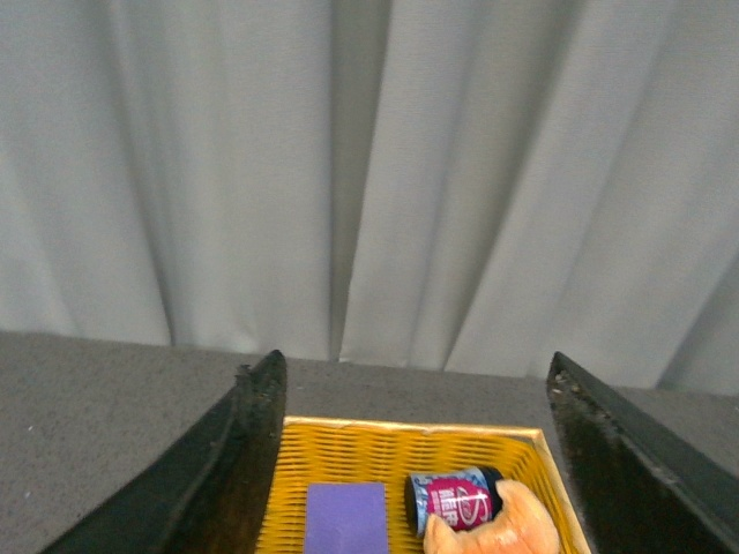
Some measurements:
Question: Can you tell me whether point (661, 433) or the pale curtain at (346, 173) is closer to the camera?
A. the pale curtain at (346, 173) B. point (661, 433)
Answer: B. point (661, 433)

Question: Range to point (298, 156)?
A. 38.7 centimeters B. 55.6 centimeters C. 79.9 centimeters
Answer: A. 38.7 centimeters

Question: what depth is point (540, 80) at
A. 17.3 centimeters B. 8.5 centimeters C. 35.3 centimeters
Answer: C. 35.3 centimeters

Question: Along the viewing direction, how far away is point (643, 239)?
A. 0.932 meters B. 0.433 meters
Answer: B. 0.433 meters

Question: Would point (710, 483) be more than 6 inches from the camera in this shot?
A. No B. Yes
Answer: A. No

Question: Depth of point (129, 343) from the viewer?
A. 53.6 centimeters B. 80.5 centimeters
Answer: A. 53.6 centimeters

